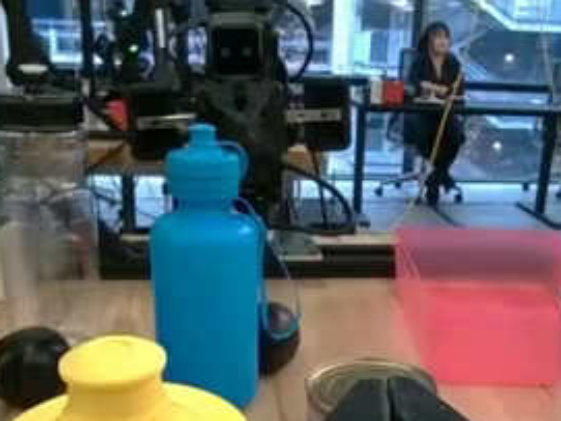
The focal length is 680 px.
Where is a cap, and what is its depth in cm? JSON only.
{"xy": [205, 166], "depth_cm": 42.0}
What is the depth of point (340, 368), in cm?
45.7
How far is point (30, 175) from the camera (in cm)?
49.6
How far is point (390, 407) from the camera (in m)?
0.093
